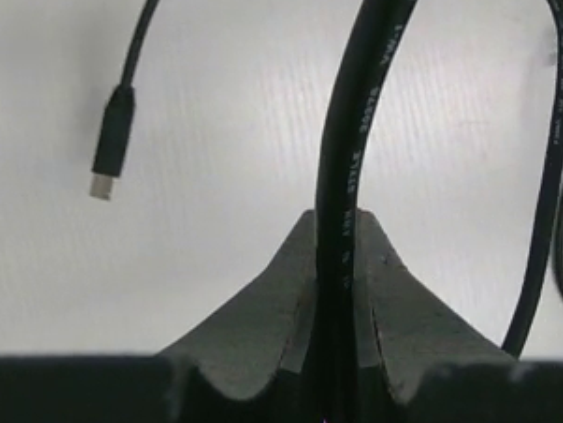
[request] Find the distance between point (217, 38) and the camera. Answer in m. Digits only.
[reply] 0.368
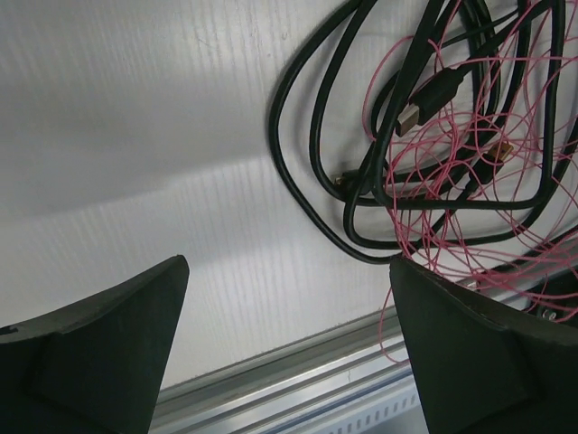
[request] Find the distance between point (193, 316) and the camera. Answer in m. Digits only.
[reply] 0.226
